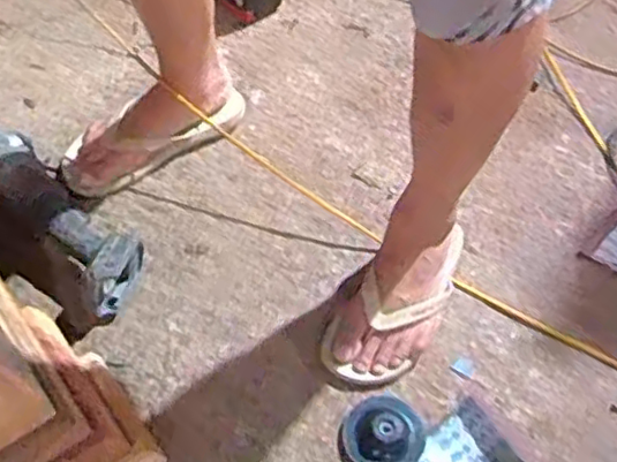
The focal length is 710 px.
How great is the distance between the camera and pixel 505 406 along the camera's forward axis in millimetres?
773

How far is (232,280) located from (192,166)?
7.15 inches

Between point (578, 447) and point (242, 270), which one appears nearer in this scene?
point (578, 447)

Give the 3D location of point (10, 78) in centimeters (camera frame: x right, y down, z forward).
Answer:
(-43.4, -22.2, 102.0)

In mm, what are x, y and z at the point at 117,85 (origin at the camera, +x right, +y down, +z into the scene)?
(-276, -210, 1015)

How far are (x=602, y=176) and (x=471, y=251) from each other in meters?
0.220

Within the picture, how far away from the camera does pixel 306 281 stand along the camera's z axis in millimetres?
859

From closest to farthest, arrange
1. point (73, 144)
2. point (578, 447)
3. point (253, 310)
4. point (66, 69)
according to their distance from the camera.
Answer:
point (578, 447)
point (253, 310)
point (73, 144)
point (66, 69)

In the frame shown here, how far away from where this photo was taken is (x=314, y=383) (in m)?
0.779

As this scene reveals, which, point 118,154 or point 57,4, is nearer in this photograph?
point 118,154

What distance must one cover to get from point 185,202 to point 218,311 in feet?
0.554

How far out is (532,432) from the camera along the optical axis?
29.98 inches

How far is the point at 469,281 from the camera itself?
2.868 ft

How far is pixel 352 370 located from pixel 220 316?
16.6 centimetres

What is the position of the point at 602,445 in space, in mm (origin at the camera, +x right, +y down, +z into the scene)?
(310, 226, 749)

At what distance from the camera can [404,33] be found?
1111 millimetres

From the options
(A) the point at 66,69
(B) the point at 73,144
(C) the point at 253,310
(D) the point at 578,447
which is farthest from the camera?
(A) the point at 66,69

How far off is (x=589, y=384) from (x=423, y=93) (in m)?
0.404

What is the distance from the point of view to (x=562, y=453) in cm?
74.6

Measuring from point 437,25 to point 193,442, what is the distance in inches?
18.81

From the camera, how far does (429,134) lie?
2.134ft

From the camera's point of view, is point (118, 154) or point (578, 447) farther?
point (118, 154)

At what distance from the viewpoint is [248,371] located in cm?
78.2
